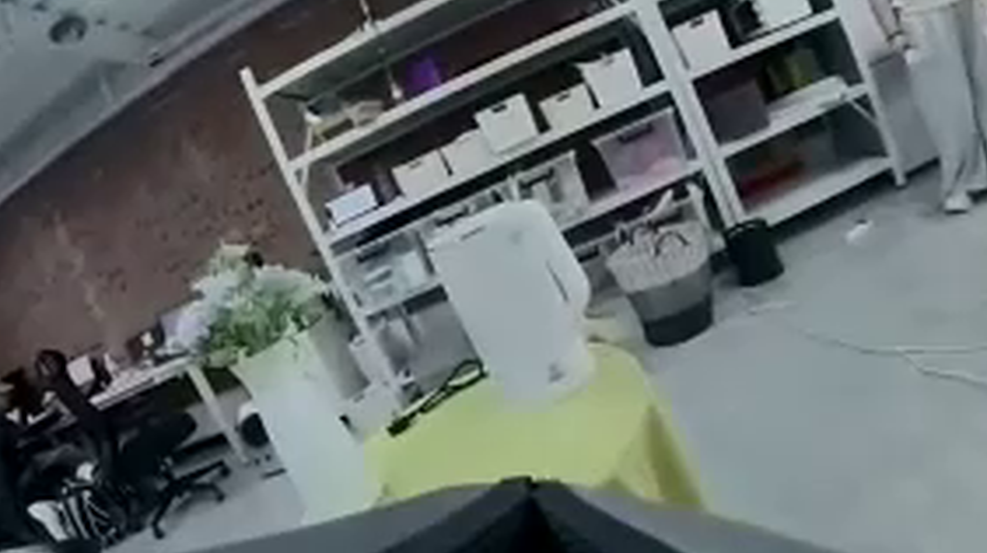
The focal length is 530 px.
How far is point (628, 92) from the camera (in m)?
2.438
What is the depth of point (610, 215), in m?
2.681
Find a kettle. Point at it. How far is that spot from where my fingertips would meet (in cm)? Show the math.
Where the fingertips would meet: pixel (503, 484), depth ≈ 10.7 cm
Kettle: pixel (512, 295), depth ≈ 63.9 cm
Ahead = object depth - fingertip depth = 63.9 - 10.7 = 53.2 cm
Right of the fingertips ≈ -2.2 cm
Down from the fingertips ≈ 2.1 cm
Total distance = √(ahead² + right² + down²) = √(53.2² + (-2.2)² + 2.1²) = 53.3 cm
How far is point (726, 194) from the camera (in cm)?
245.2
